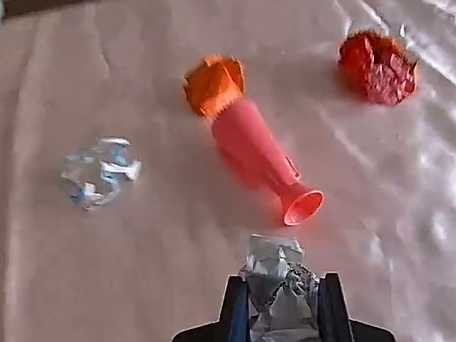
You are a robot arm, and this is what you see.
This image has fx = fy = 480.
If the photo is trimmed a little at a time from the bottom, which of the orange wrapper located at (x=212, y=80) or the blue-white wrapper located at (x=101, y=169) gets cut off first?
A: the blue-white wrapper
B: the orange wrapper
A

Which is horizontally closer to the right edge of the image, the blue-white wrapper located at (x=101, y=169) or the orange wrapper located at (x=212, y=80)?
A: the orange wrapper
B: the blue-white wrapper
A

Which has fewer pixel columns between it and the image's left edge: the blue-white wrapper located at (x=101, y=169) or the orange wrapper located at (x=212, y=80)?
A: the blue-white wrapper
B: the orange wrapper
A

